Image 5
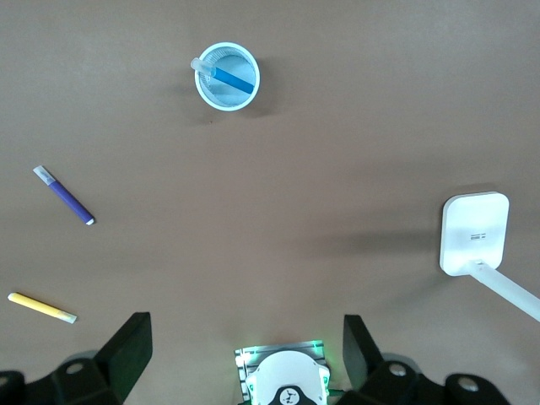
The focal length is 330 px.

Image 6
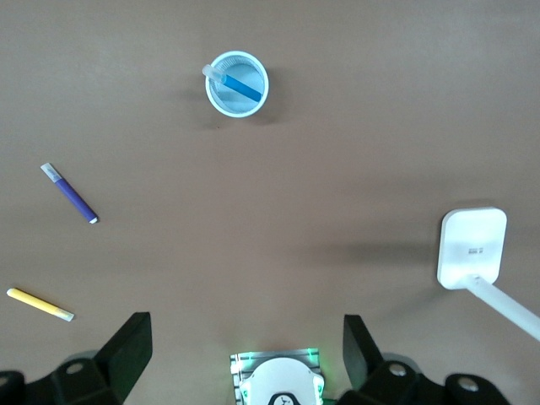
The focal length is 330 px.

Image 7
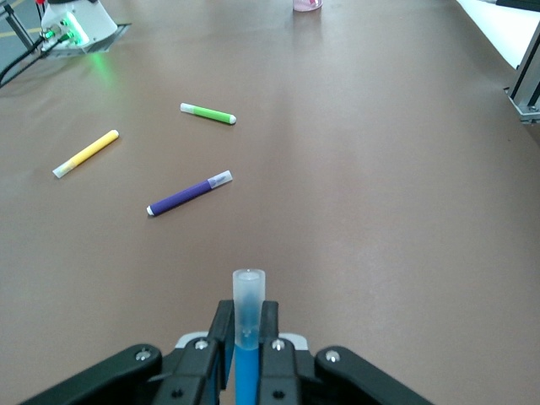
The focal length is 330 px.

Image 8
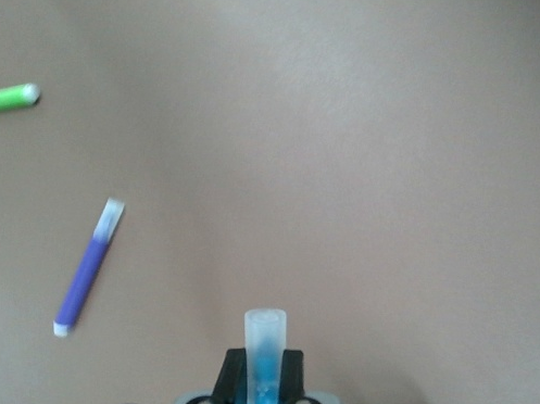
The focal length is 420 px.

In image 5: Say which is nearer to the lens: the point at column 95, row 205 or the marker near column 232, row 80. The marker near column 232, row 80
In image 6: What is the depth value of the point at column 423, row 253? Approx. 25.8 in
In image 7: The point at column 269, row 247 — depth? Approx. 16.0 in
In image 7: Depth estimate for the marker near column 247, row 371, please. Approx. 6.3 in
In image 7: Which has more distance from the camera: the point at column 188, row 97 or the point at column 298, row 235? The point at column 188, row 97
